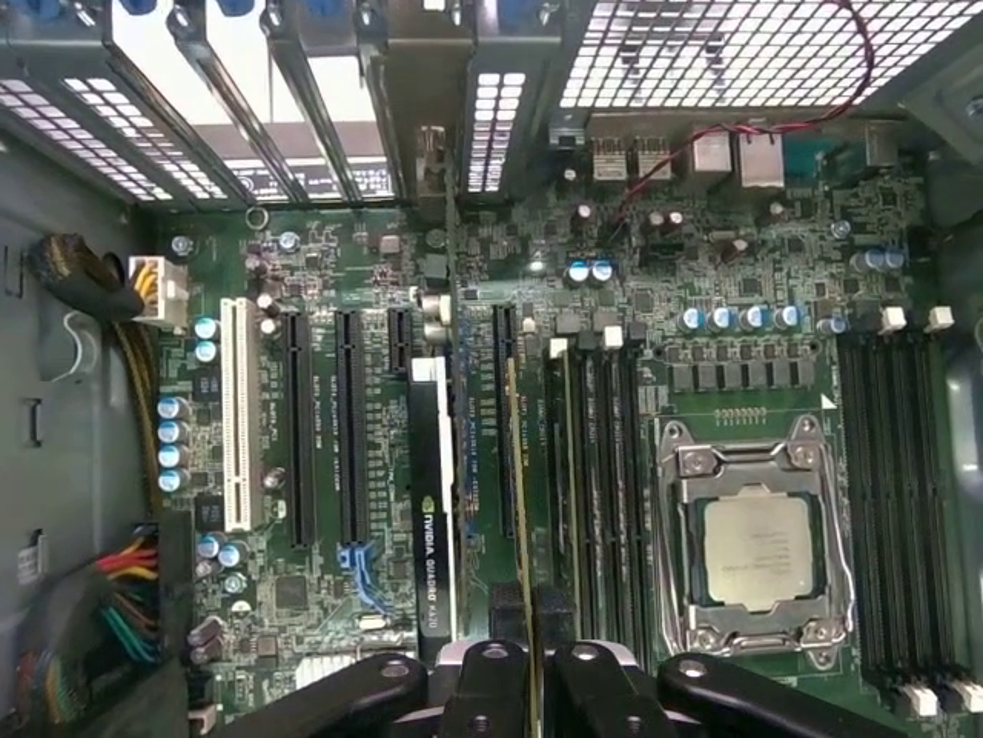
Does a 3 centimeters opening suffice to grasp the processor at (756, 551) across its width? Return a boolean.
False
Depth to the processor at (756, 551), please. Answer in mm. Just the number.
239
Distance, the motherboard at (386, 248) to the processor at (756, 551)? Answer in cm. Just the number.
18.9
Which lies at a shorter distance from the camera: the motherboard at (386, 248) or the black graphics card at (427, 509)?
black graphics card
